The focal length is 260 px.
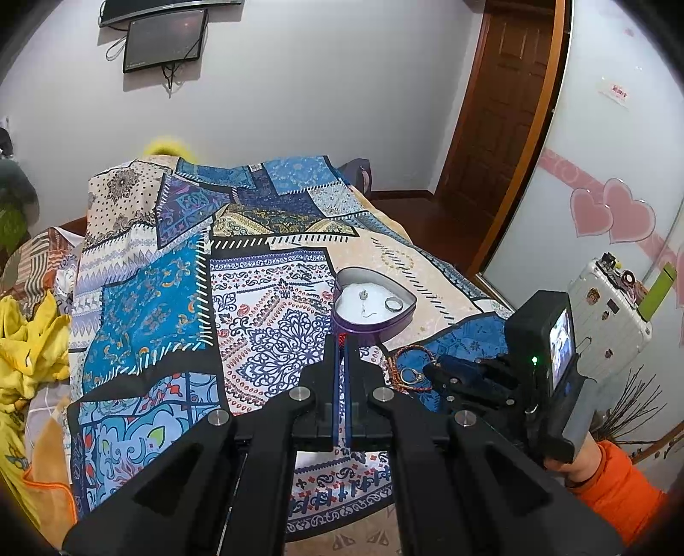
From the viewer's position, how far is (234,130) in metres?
1.162

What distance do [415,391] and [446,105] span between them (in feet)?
7.178

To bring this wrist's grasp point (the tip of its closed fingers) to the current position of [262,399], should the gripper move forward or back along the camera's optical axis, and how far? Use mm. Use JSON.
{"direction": "forward", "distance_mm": 68}

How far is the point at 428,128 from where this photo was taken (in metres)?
1.758

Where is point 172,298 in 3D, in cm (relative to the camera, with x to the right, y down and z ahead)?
(-19.4, 2.6, 25.5)

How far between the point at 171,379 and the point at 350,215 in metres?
0.575

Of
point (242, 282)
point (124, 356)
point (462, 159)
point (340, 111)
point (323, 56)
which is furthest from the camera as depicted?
point (462, 159)

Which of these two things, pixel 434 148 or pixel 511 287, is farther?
pixel 434 148

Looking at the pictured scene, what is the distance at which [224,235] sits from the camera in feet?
1.126

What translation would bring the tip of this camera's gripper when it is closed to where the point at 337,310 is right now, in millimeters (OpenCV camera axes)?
(-5, 3, 155)

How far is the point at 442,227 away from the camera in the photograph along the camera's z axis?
6.329ft

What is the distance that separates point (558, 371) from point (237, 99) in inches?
59.36

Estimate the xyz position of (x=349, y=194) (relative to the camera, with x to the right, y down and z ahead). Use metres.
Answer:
(0.021, -0.234, 0.737)

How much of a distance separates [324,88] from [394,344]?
149.5 cm

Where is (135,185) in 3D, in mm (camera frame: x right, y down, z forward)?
(-452, -197, 415)

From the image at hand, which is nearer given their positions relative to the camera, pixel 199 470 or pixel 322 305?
pixel 199 470

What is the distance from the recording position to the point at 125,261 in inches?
14.52

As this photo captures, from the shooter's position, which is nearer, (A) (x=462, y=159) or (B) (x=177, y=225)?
(B) (x=177, y=225)

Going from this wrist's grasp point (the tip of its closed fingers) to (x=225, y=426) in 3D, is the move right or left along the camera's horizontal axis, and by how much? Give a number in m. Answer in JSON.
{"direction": "left", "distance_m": 0.033}

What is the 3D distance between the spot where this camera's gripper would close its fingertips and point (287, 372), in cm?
12.8

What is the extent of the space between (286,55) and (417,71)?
93.2 centimetres

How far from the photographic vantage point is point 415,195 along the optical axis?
2.191 m

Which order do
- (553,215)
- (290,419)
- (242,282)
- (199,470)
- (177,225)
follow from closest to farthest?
(199,470) < (290,419) < (242,282) < (177,225) < (553,215)

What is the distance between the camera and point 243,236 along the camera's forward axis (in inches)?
13.92

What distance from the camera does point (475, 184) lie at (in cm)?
176.0

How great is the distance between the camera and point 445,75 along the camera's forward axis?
1.457 meters

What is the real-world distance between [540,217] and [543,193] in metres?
0.116
